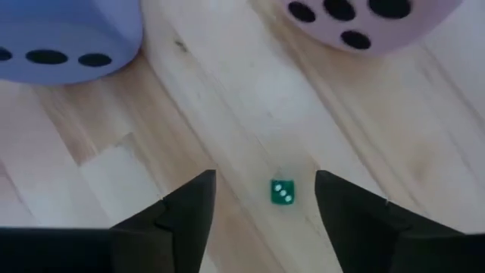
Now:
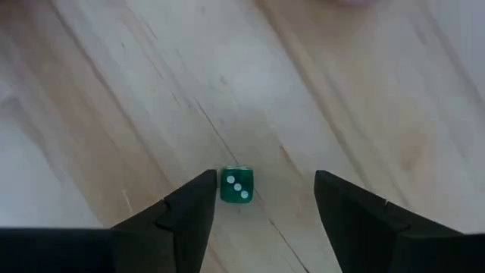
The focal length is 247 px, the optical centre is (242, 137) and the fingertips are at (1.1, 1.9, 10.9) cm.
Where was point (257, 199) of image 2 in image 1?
[298, 201]
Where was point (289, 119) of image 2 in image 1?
[318, 140]
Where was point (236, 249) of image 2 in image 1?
[282, 241]
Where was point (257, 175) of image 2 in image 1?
[296, 184]
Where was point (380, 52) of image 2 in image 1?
[391, 87]
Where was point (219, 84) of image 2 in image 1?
[265, 116]
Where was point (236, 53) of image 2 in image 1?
[276, 92]
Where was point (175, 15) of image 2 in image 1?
[232, 68]
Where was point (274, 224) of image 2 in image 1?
[309, 220]
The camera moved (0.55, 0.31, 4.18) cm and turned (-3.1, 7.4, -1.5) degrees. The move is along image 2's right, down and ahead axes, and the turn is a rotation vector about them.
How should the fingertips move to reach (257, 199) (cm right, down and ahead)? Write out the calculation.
In image 1: (298, 201)
Lens distortion: small
Corrected for the turn = (298, 201) rotated by (3.1, -7.4, 1.5) degrees = (263, 187)
Shift in y = 187 − 199 = -12 px
Pixels from centre = 187 − 137 = 50 px
Depth = (focal length × move down − pixels from centre × move ahead) / shift = (247 × 0.31 − 50 × 4.18) / (-12) = (76.57 − 209) / (-12) = -132.43 / (-12) = 11.0 cm
Right of the camera = (x − centre x) × depth / focal length = (257 − 242) × 11.0 / 247 = 0.7 cm
Down from the camera = (y − centre y) × depth / focal length = (199 − 137) × 11.0 / 247 = 2.8 cm
Offset = (right, down, depth) − fingertips = (0.7, 2.8, 11.0) − (1.1, 1.9, 10.9) = (-0.4, 0.9, 0.1) cm
Would the fingertips close on that exact spot? yes
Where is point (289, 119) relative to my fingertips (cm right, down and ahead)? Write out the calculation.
In image 1: (318, 140)
Lens distortion: small
Corrected for the turn = (318, 140) rotated by (3.1, -7.4, 1.5) degrees = (284, 128)
Shift in y = 128 − 119 = 9 px, too small to triangulate
Estimated depth ≈ 11.7 cm
Right of the camera = (x − centre x) × depth / focal length = (289 − 242) × 11.7 / 247 = 2.2 cm
Down from the camera = (y − centre y) × depth / focal length = (119 − 137) × 11.7 / 247 = -0.9 cm
Offset = (right, down, depth) − fingertips = (2.2, -0.9, 11.7) − (1.1, 1.9, 10.9) = (1.1, -2.8, 0.8) cm
Would the fingertips close on that exact spot? no
